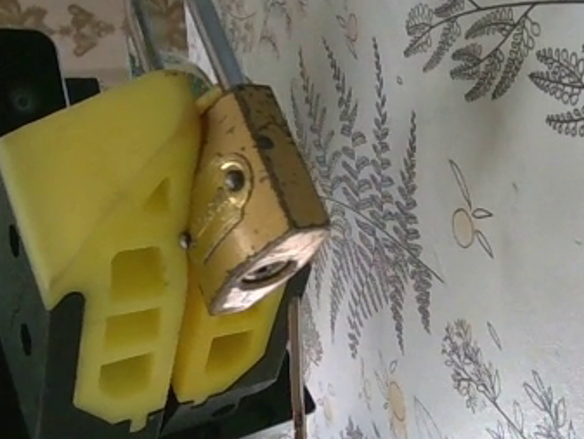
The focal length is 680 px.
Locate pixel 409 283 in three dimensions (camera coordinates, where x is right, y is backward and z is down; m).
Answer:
(0.028, -0.163, 0.015)

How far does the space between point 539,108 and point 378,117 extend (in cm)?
6.9

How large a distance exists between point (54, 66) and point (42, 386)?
111 millimetres

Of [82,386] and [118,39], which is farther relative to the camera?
[118,39]

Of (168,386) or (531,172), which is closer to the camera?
(531,172)

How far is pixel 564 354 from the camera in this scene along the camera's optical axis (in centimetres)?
10.4

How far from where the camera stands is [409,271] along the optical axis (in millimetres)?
162

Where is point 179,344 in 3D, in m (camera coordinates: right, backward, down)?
(-0.022, -0.130, 0.024)

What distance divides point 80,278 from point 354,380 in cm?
13.0

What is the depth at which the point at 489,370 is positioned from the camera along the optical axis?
0.13 meters

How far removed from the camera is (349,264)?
0.686 ft

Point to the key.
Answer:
(295,375)

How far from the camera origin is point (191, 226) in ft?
0.36

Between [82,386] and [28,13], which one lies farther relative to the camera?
[28,13]

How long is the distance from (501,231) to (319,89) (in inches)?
4.38

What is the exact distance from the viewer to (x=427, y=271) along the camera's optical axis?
151 mm

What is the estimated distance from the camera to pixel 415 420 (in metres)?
0.17

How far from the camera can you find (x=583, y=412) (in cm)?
10.1
